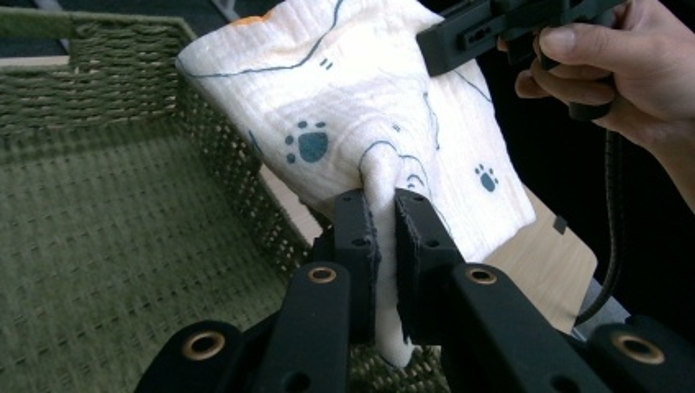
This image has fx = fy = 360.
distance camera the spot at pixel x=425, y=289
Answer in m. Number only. 0.076
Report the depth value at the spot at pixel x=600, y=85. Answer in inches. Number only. 8.9
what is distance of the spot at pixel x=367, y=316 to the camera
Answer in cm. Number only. 7.8
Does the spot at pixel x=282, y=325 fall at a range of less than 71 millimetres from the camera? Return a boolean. true
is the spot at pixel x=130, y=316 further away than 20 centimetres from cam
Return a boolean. true
